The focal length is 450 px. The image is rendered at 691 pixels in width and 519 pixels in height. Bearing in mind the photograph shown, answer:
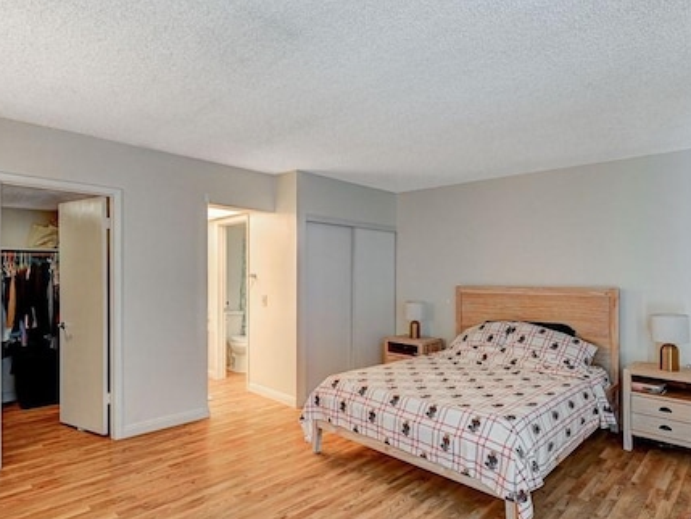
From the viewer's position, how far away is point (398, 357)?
498 cm

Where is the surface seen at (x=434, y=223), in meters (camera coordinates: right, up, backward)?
(1.04, 0.41, -5.25)

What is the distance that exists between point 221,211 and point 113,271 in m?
1.85

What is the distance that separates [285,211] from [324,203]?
16.6 inches

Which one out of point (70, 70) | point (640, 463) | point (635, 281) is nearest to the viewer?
point (70, 70)

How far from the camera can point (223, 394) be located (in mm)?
5077

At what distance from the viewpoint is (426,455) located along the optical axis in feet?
8.74

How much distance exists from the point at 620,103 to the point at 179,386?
397 centimetres

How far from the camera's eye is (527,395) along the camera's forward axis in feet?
9.46

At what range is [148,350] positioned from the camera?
12.7 ft

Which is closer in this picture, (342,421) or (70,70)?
(70,70)

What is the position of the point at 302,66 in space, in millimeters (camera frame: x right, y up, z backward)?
(-212, 953, -2306)

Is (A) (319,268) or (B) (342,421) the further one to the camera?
(A) (319,268)

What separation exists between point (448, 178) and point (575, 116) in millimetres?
1903

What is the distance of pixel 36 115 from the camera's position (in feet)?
10.2

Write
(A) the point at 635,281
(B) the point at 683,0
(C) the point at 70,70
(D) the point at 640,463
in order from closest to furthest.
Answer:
(B) the point at 683,0, (C) the point at 70,70, (D) the point at 640,463, (A) the point at 635,281

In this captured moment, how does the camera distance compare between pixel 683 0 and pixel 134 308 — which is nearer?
pixel 683 0

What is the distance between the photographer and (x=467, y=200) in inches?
194

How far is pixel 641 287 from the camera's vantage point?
374 cm

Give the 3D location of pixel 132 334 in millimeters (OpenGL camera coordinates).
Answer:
(-1734, -621, -3765)

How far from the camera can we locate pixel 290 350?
460 cm

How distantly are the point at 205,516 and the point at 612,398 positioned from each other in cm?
326

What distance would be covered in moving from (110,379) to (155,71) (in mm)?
2509
